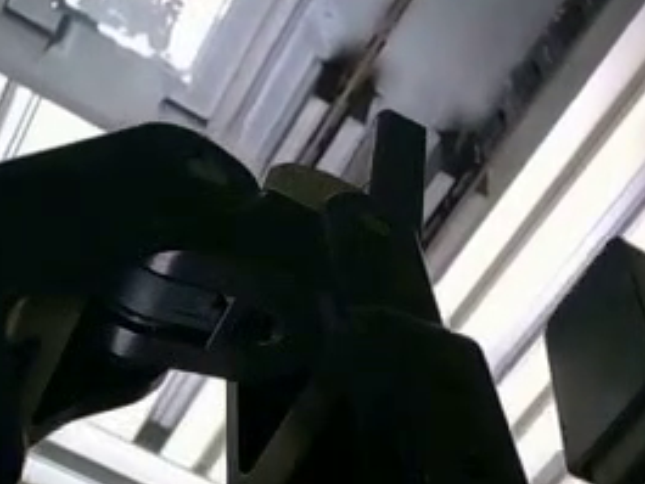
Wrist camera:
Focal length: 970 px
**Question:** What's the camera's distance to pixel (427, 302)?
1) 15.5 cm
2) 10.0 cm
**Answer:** 2) 10.0 cm

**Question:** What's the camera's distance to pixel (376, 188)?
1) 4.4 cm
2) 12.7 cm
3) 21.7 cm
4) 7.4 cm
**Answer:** 2) 12.7 cm

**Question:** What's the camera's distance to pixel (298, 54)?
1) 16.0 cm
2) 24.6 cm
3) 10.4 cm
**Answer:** 2) 24.6 cm

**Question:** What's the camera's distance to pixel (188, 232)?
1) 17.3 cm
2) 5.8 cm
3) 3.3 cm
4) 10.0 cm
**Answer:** 4) 10.0 cm

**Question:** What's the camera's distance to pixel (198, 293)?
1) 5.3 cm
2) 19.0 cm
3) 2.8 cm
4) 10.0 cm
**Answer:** 4) 10.0 cm

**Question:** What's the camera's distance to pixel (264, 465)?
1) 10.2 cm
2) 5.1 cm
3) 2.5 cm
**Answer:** 1) 10.2 cm

